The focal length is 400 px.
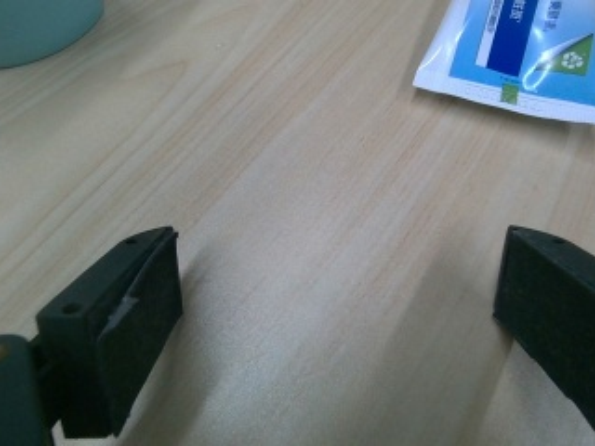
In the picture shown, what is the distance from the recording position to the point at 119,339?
0.066 m

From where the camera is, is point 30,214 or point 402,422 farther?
point 30,214

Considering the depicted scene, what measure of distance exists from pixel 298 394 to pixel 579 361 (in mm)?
56

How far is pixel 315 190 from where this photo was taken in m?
0.119

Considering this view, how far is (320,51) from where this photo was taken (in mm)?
149

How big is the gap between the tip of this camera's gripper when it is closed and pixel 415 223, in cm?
2.4

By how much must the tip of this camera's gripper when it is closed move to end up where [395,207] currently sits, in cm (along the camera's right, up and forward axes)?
(1.7, 1.1, 0.4)

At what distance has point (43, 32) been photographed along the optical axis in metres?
0.138

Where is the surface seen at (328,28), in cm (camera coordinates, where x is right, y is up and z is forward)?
(1.2, 7.6, 15.6)

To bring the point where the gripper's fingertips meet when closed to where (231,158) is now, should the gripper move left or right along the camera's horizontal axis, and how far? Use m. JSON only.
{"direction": "left", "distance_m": 0.031}

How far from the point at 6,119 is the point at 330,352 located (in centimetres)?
12.6

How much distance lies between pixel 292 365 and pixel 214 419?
21 mm

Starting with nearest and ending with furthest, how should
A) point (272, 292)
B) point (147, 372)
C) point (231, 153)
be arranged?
point (147, 372) → point (272, 292) → point (231, 153)

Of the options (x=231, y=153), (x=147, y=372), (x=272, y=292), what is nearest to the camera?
(x=147, y=372)

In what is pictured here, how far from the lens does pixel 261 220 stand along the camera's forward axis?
0.374 feet

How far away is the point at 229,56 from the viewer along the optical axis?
147 mm

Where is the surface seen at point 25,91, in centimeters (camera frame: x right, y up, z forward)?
(-9.3, 4.5, 13.7)

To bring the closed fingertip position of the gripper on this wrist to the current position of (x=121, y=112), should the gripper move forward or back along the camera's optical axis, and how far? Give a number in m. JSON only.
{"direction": "forward", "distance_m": 0.020}

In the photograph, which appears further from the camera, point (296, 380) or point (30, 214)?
point (30, 214)

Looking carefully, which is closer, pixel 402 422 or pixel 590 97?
pixel 402 422

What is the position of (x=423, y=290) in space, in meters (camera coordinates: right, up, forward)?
(0.033, -0.018, 0.104)

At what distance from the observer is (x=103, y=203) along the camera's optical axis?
4.56 inches

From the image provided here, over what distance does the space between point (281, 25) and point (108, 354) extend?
0.452 feet

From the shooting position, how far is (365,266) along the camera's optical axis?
4.23 inches

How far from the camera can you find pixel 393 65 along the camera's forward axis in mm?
146

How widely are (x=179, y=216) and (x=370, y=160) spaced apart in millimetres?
60

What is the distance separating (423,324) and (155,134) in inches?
3.85
